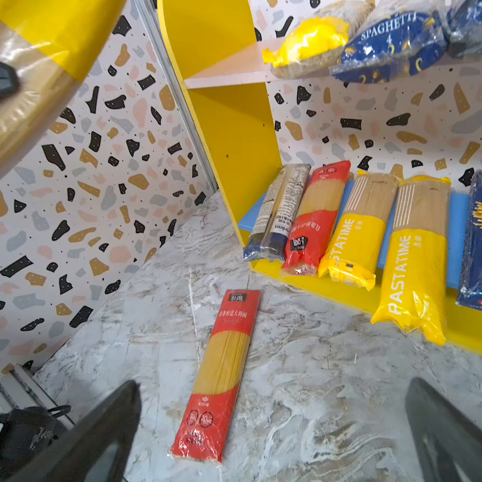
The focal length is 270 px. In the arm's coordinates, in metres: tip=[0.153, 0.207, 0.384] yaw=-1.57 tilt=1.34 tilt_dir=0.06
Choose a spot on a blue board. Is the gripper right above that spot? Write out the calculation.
Blue board: at (457, 233)
Spot straight below the gripper: below the picture
Gap right in the picture ~ 0.240 m
Gap up in the picture ~ 0.283 m
Picture right, in the arm's axes = (cos(yaw), sin(yaw)) = (cos(-1.57), sin(-1.57)) = (0.001, -1.000)
Picture up, in the arm's axes = (-sin(yaw), cos(yaw)) = (1.000, 0.001)
Move = gap right * picture right + gap up * picture up = 0.240 * (0.001, -1.000) + 0.283 * (1.000, 0.001) = (0.283, -0.240) m
New position = tip + move = (0.153, 0.207) + (0.283, -0.240) = (0.436, -0.033) m
Length of the move = sqrt(0.283**2 + (-0.240)**2) = 0.371 m
Lined up (within 0.02 m)? 0.371 >= 0.02, so no
